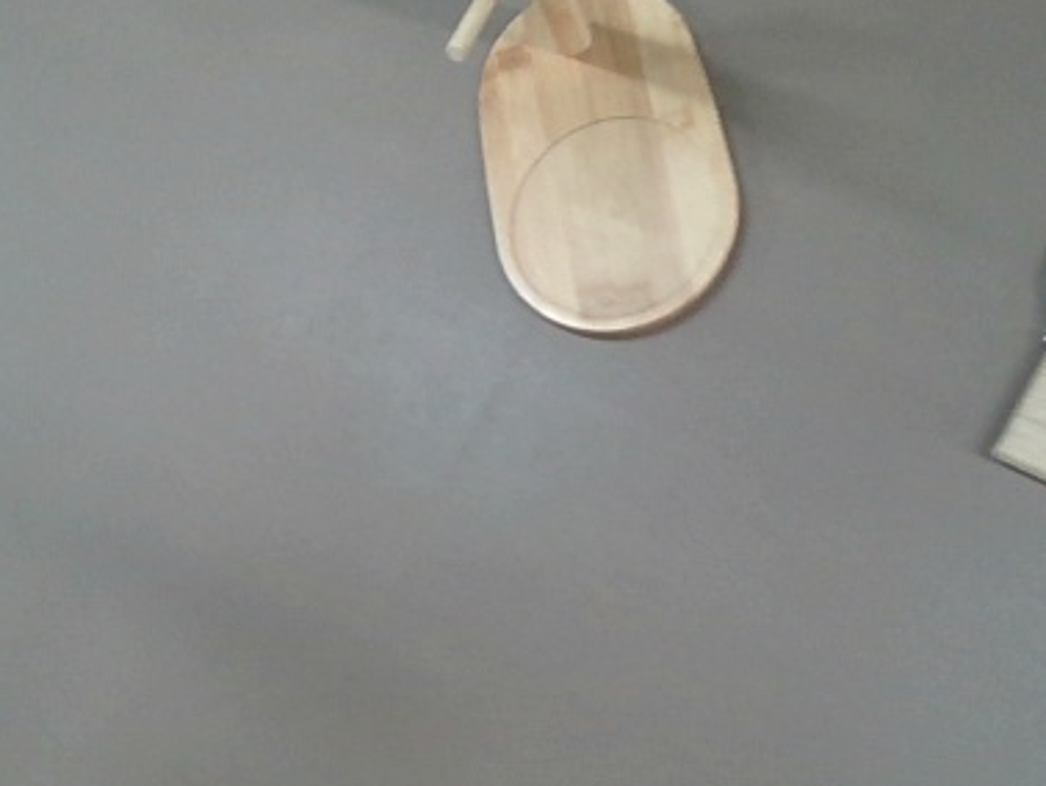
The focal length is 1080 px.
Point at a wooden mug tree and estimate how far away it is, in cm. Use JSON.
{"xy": [607, 170], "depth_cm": 61.1}
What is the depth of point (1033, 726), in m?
0.508
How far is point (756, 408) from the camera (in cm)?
57.3
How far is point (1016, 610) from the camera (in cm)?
51.8
